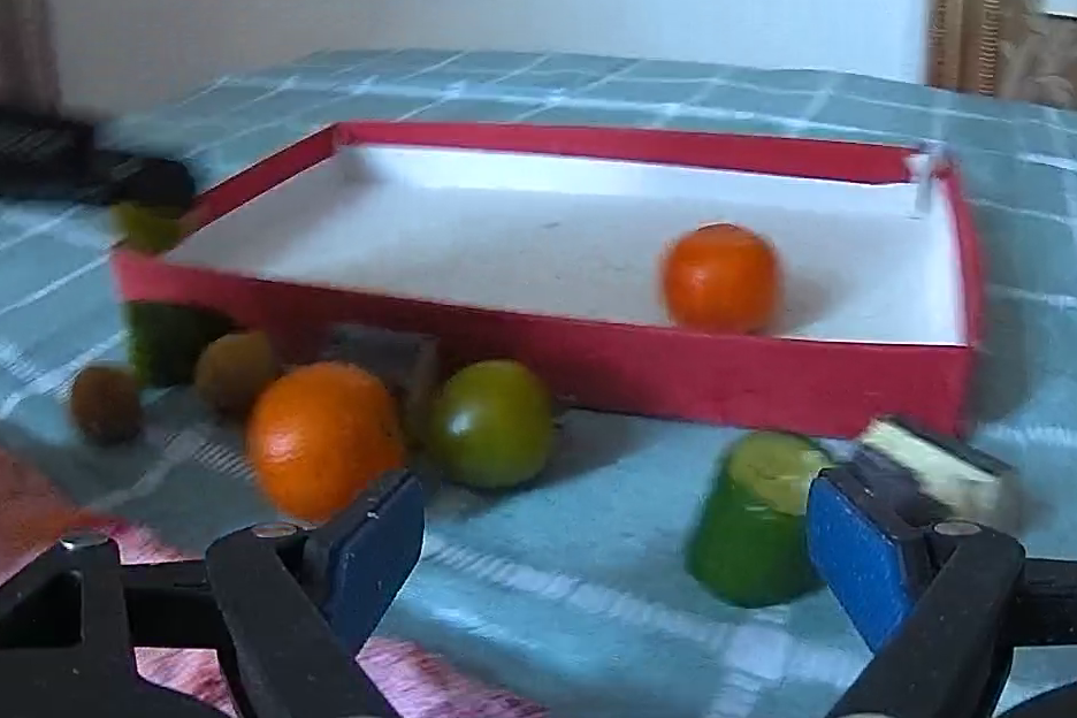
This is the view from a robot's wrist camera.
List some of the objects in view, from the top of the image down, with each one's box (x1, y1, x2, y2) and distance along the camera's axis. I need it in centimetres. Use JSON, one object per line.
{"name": "red and white tray", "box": [114, 122, 983, 436], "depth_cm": 36.9}
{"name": "orange fruit", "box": [662, 223, 781, 333], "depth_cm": 28.6}
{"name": "green round fruit", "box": [428, 360, 556, 490], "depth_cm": 21.7}
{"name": "orange fruit", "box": [246, 362, 405, 522], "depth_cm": 19.1}

